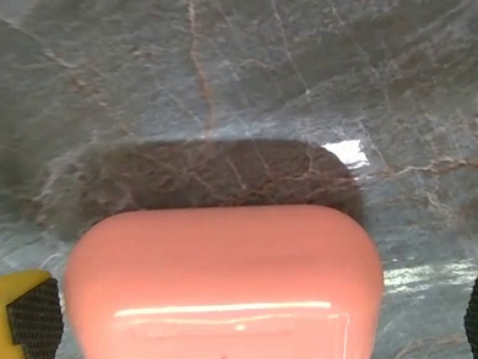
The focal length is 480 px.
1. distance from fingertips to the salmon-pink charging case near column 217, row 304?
14 mm
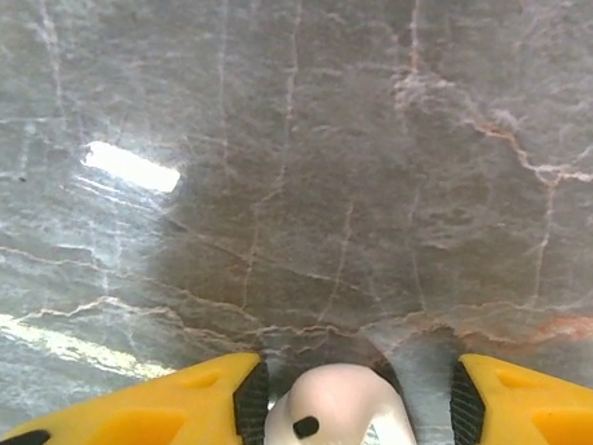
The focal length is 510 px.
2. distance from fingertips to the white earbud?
15 mm
